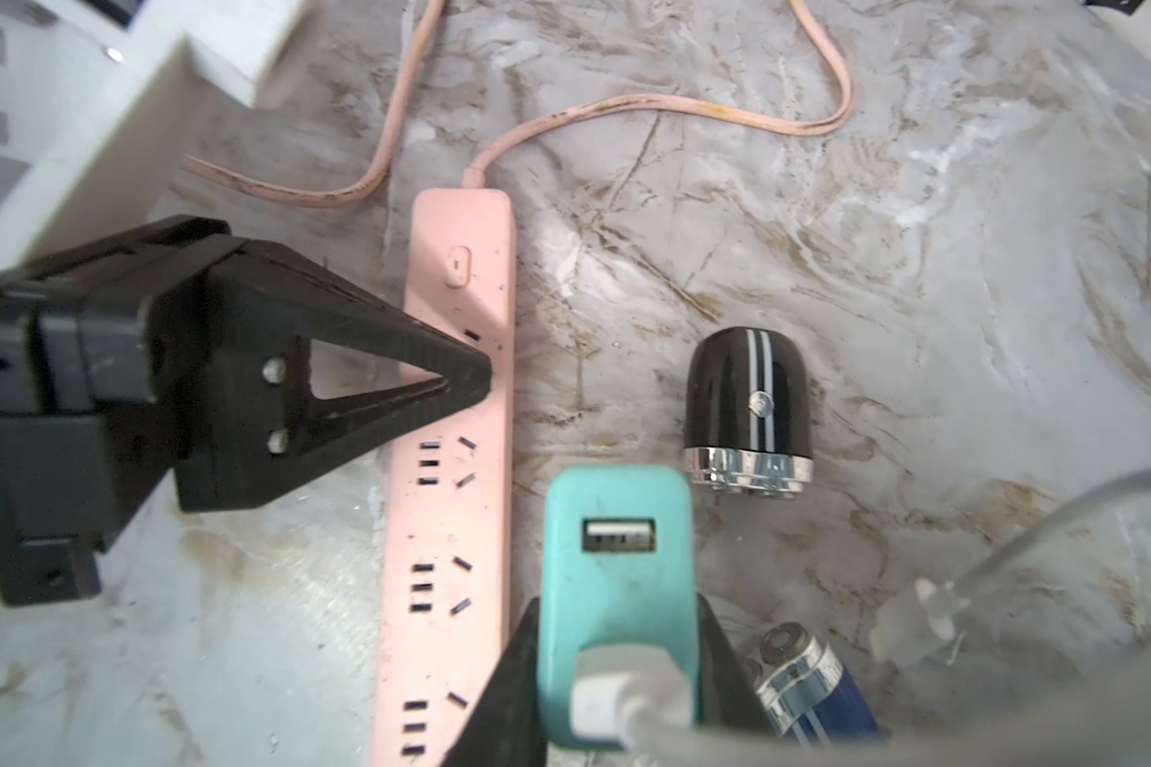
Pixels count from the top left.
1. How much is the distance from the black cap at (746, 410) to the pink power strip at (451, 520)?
A string stretched from the black cap at (746, 410) to the pink power strip at (451, 520) would measure 12.6 centimetres.
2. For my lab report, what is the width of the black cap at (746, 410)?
Measured across, the black cap at (746, 410) comes to 5.3 centimetres.
